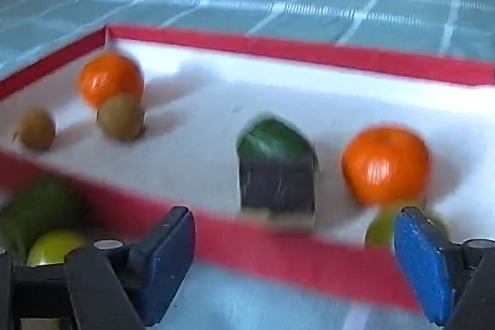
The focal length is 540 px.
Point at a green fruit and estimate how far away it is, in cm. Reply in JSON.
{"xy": [266, 138], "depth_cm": 26.2}
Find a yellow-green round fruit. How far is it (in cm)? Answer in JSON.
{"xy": [119, 118], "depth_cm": 30.0}
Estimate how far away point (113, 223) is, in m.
0.228
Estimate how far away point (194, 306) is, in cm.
19.9
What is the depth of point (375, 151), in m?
0.247
